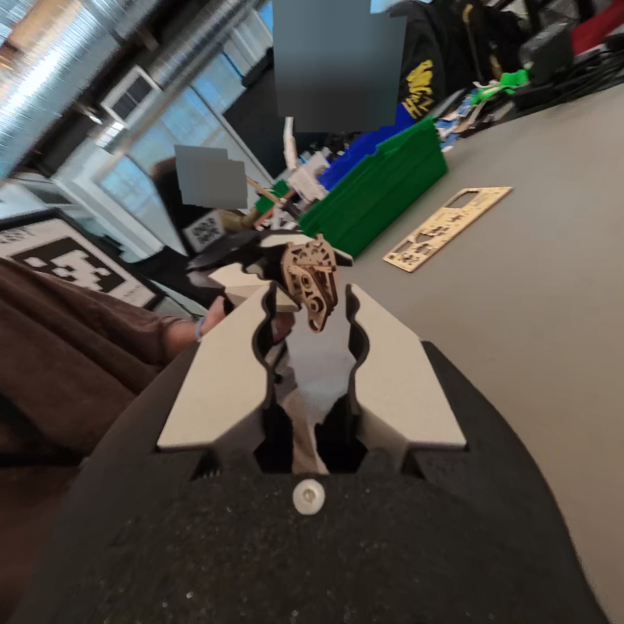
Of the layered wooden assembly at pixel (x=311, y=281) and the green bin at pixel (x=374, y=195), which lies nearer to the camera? The layered wooden assembly
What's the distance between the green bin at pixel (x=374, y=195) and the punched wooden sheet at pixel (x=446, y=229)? Approx. 17.7cm
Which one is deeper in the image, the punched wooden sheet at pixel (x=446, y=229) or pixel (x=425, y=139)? Pixel (x=425, y=139)
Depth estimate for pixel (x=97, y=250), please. Approx. 66.6cm
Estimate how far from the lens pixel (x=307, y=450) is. Approx. 27.6cm
